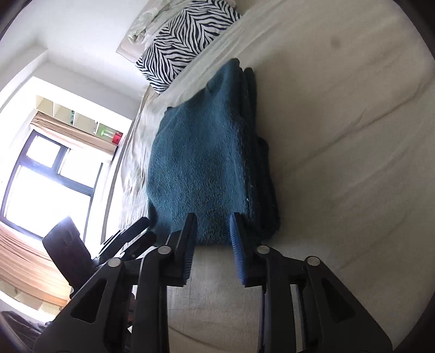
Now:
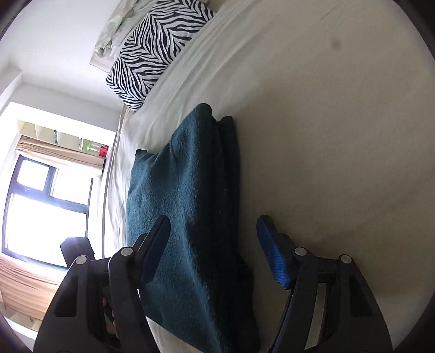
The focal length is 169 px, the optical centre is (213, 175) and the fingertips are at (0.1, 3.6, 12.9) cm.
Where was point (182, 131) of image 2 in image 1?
[216, 74]
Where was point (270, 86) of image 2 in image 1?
[279, 52]
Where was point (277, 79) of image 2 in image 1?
[283, 49]
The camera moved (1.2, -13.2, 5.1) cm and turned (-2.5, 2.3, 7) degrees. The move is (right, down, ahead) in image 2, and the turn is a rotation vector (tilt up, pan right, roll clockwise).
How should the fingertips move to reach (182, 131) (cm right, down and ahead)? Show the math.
Same point in image 1: (216, 74)
Lens distortion: too large to triangulate
Depth by eye: about 19.8 cm
Right of the camera: about -3.7 cm
Down from the camera: about -5.3 cm
From the fingertips = (right, down, depth) - fingertips = (-3.7, -5.3, 19.8) - (0.1, 3.6, 12.9) = (-3.8, -8.9, 6.9) cm
Between the fingers? no
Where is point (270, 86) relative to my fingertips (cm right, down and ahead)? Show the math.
Same point in image 1: (279, 52)
Lens distortion: too large to triangulate
Depth by eye: about 16.4 cm
Right of the camera: about 6.5 cm
Down from the camera: about -10.1 cm
From the fingertips = (right, down, depth) - fingertips = (6.5, -10.1, 16.4) - (0.1, 3.6, 12.9) = (6.4, -13.7, 3.5) cm
Between the fingers? no
